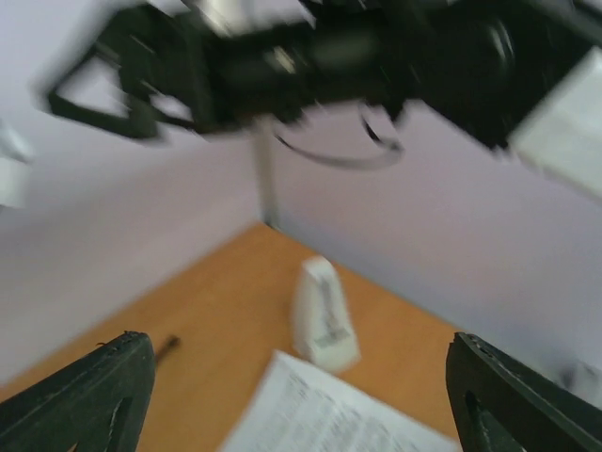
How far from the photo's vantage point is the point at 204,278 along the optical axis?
83.0cm

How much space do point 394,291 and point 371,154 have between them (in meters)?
0.318

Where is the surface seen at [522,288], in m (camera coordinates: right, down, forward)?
(0.371, 0.108, 0.603)

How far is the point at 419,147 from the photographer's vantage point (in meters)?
0.609

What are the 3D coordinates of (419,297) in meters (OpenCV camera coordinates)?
(0.255, 0.155, 0.774)

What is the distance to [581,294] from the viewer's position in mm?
541

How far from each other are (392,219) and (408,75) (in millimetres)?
568

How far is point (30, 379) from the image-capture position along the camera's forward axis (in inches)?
25.74

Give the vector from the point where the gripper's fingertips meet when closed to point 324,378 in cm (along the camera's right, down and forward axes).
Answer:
(4.4, 22.0, 50.7)

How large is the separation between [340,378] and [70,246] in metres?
0.526

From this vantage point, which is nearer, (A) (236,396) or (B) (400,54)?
(B) (400,54)

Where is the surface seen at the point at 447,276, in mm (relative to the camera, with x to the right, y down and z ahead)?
(283, 101, 697)

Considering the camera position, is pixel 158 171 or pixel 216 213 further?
pixel 216 213

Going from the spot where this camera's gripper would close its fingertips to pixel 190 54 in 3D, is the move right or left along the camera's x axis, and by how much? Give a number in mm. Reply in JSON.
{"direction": "left", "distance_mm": 56}

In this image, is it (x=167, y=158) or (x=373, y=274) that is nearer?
(x=167, y=158)

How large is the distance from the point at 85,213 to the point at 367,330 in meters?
0.554

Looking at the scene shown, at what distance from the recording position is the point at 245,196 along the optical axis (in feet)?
3.041

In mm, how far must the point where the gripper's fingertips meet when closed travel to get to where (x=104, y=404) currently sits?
46

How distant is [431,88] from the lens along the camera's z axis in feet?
0.556

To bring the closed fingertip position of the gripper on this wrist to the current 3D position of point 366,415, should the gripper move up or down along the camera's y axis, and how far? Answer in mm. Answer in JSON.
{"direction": "down", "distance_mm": 263}

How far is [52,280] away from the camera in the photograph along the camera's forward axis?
64.7cm

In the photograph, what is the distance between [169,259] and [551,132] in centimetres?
78.5

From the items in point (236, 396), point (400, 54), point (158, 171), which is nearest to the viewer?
point (400, 54)

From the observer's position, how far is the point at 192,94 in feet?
0.632

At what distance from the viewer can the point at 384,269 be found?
2.653 ft

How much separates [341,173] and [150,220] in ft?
1.324

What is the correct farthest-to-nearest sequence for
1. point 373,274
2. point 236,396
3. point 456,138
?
point 373,274
point 236,396
point 456,138
